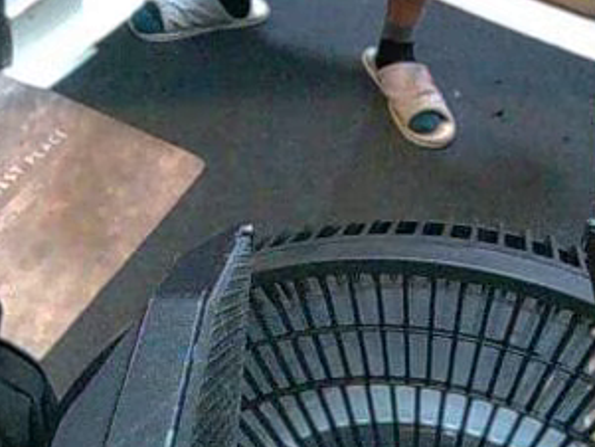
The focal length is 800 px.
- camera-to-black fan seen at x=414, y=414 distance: 30.6 cm
